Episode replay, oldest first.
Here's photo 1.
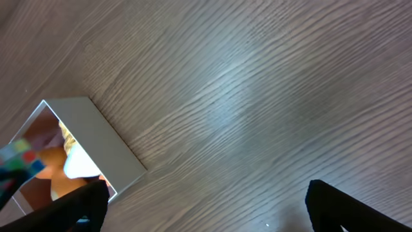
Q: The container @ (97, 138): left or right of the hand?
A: Easy: left.
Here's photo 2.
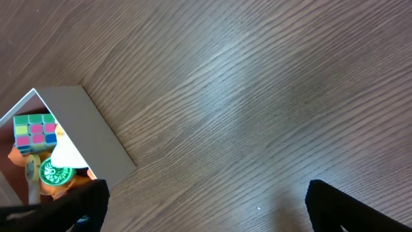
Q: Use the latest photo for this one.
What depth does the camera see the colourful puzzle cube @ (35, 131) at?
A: It's roughly 35.7 cm from the lens.
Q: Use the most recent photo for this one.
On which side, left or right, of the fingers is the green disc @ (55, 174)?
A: The green disc @ (55, 174)? left.
